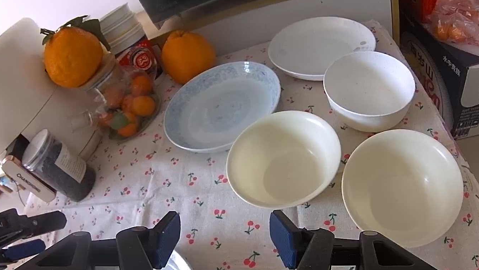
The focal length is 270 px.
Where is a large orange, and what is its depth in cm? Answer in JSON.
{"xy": [187, 54], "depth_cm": 42.9}
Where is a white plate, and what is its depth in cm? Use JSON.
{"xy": [308, 45], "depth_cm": 42.8}
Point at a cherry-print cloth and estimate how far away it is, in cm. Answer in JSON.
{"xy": [146, 177], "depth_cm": 37.8}
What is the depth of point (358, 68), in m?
0.307
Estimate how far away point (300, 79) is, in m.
0.382
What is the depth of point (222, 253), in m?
0.267
